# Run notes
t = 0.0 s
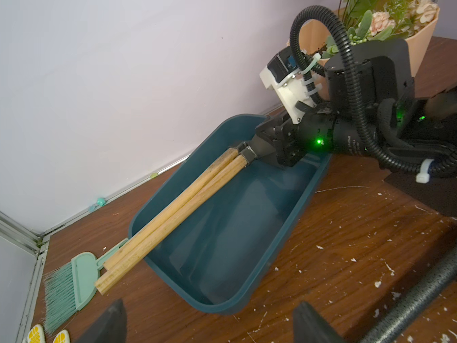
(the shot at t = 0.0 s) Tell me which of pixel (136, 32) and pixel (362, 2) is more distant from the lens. pixel (136, 32)
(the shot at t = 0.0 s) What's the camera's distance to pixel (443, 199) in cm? 33.5
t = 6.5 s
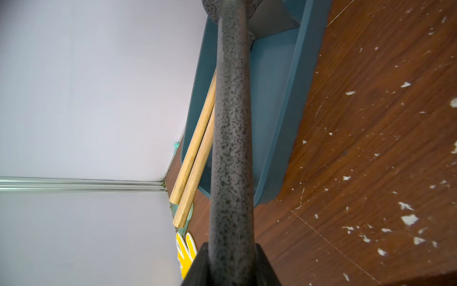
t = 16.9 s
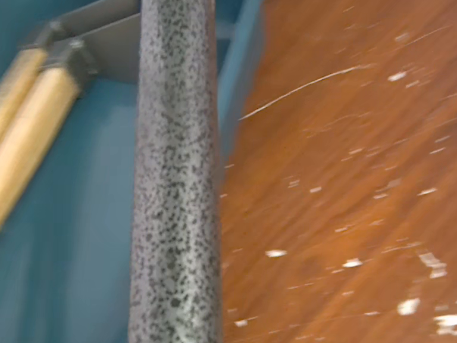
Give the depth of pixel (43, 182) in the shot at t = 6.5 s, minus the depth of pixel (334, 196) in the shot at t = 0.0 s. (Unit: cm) 7.0
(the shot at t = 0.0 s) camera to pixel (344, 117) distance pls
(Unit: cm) 29.4
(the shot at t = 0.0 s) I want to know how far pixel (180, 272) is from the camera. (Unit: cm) 37.5
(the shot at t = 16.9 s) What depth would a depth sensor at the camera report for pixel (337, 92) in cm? 30.2
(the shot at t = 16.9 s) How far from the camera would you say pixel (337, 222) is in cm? 25.7
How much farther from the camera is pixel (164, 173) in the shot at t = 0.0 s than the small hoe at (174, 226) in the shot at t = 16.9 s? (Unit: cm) 49.4
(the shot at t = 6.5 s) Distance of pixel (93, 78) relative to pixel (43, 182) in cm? 34.8
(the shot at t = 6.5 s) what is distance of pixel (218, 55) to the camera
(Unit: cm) 10.1
